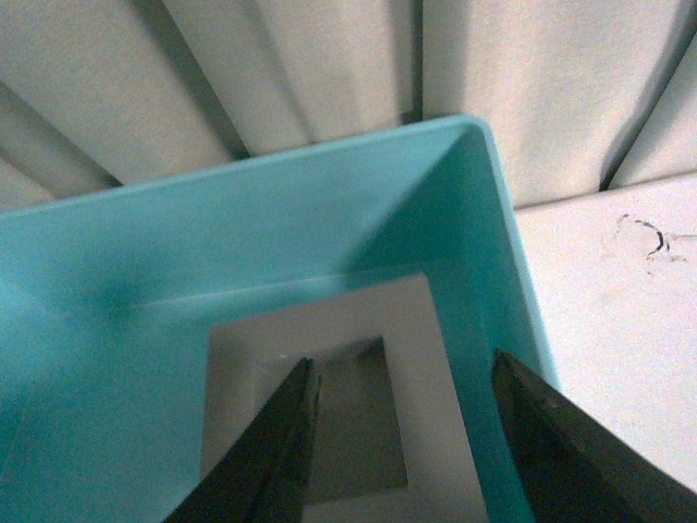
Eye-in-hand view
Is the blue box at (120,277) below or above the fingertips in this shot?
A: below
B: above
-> B: above
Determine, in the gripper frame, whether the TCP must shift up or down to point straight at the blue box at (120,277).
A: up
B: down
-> B: down
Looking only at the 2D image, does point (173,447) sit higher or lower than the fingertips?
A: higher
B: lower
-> B: lower
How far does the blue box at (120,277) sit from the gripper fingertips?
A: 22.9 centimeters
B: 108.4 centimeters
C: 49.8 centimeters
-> A: 22.9 centimeters
